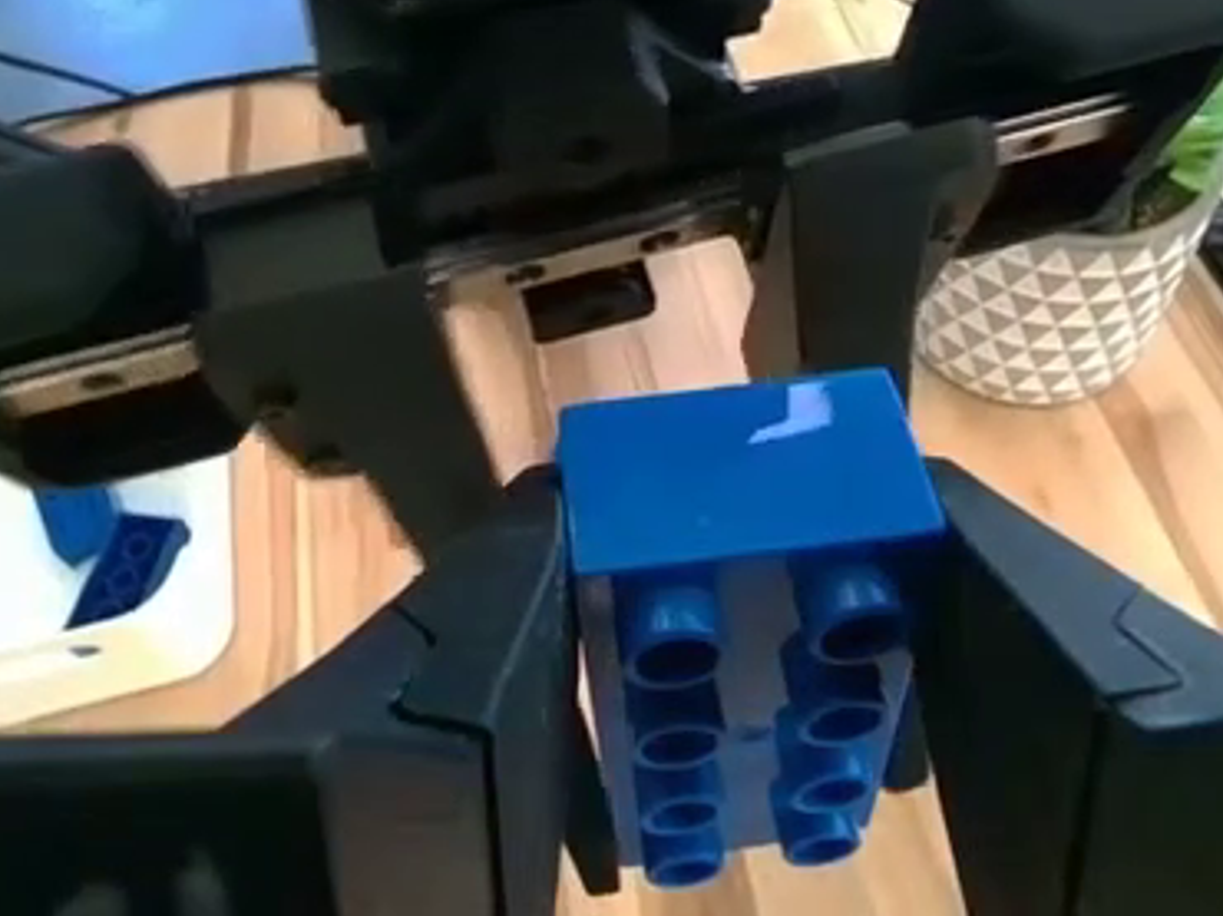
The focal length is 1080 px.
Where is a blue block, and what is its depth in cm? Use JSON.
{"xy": [751, 504], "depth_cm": 9.1}
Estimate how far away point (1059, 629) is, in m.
0.070
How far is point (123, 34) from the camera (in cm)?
224.4
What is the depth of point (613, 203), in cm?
15.3
